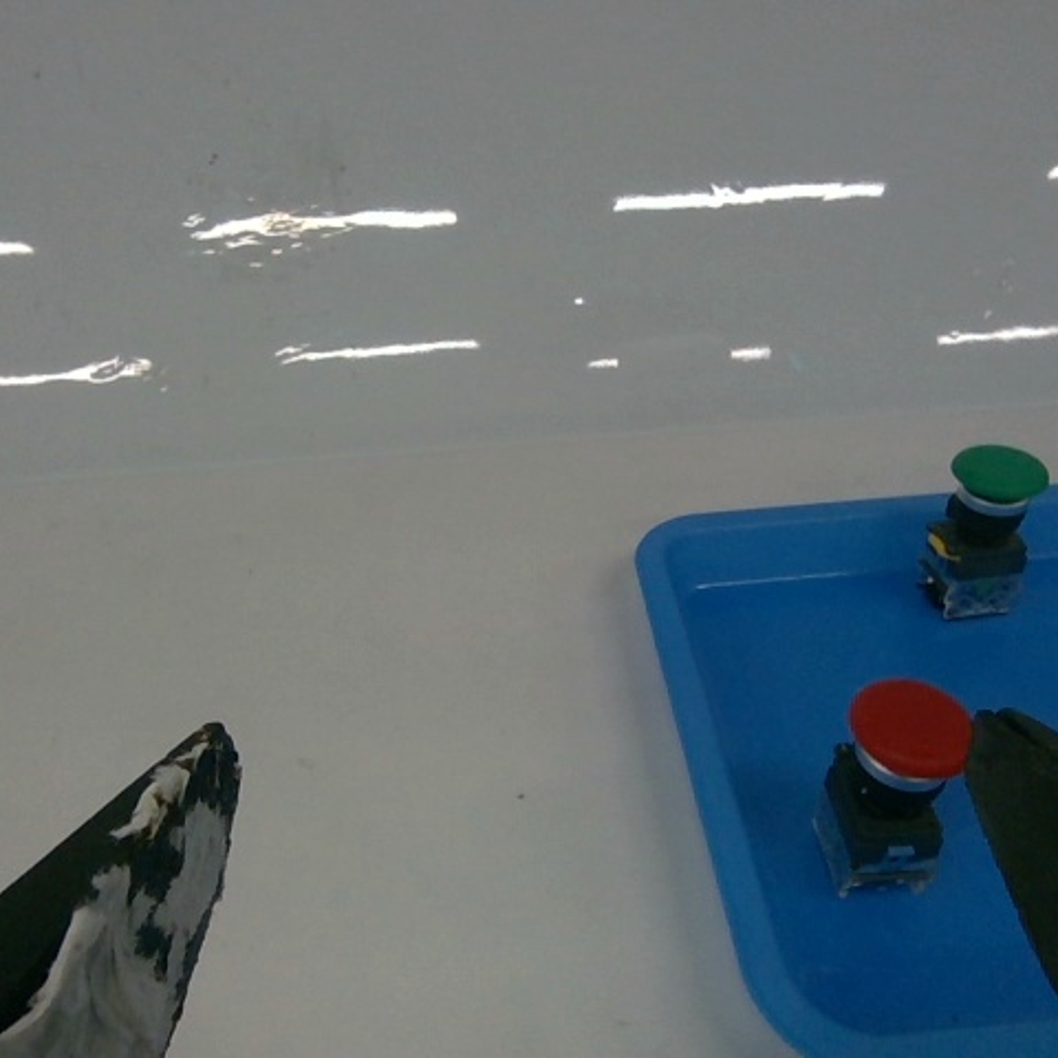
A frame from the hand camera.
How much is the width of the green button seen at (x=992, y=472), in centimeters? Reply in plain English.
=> About 3.8 cm, judging by the image.
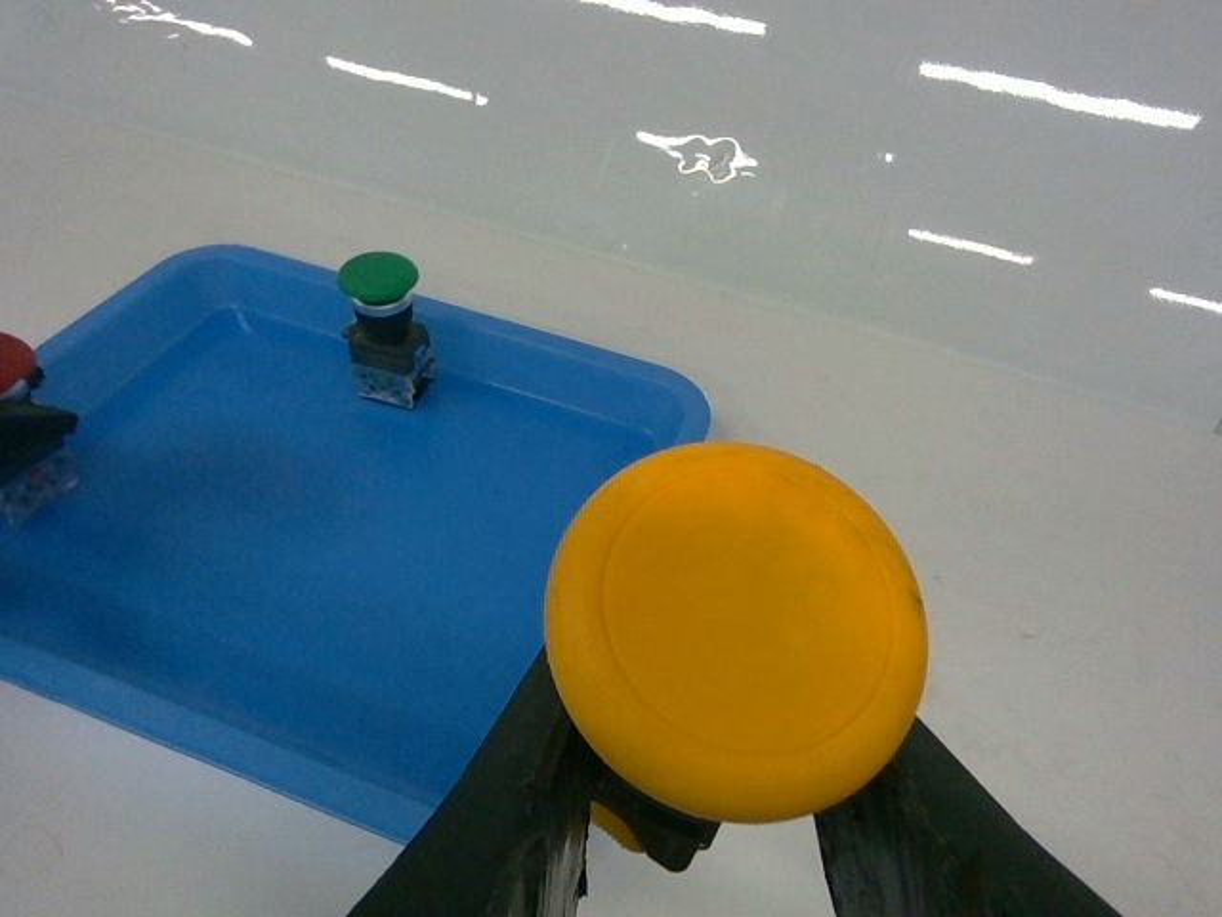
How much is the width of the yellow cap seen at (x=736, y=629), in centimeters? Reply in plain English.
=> About 3.6 cm, judging by the image.
